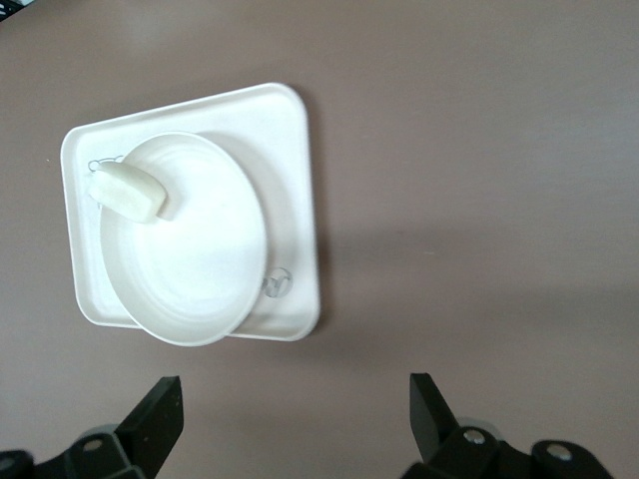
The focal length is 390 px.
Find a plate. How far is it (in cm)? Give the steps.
Location: (185, 271)
Edges: (183, 133), (183, 344)
Apparent size = 344 - 133 = 211 px
Real size ~ 19.5 cm
Distance = focal length * real size / apparent size = 390 * 19.5 / 211 = 36.0 cm
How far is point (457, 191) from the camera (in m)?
0.282
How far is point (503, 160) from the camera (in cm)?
26.8
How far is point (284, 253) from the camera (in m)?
0.337
